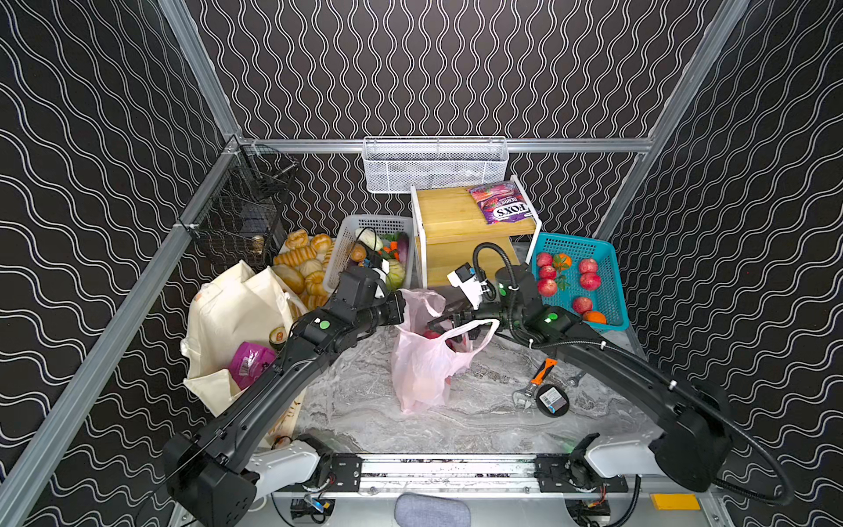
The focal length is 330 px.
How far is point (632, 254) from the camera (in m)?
1.063
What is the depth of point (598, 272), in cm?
109.3
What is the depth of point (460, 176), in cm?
97.2
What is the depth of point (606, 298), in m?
1.010
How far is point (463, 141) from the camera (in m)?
0.972
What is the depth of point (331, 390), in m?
0.887
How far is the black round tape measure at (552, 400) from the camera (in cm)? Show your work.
Physical size ≈ 8.4 cm
Endpoints: (552, 383), (552, 417)
Size in the image = 417 - 383 = 34 px
Depth = focal length · physical size / size in the image = 330 · 8.4 / 34 = 81.5 cm
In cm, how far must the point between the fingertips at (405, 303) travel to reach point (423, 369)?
15.5
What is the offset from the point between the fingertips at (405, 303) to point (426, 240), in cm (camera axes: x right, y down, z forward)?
5.0, -14.6, 1.1
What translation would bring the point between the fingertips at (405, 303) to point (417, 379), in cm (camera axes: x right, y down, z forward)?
2.9, 16.1, -5.1
